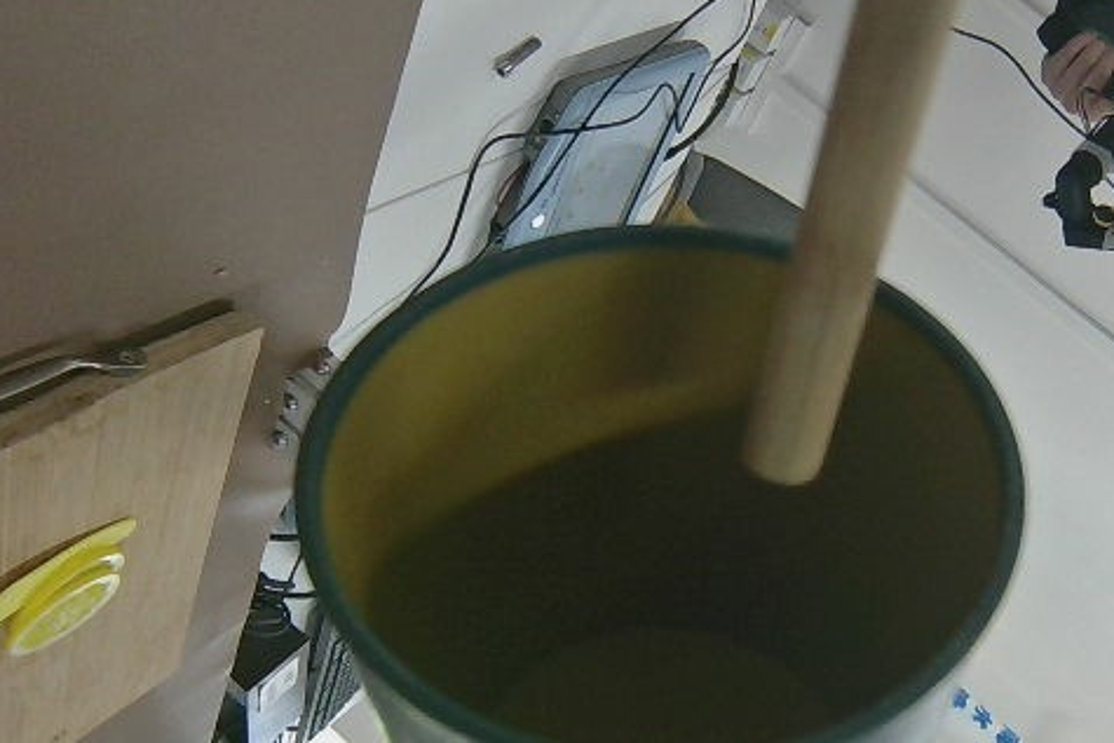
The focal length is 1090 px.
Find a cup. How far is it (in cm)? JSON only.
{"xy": [655, 671], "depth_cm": 18.4}
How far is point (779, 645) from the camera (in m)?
0.181
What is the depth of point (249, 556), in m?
0.727
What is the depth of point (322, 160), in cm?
49.0
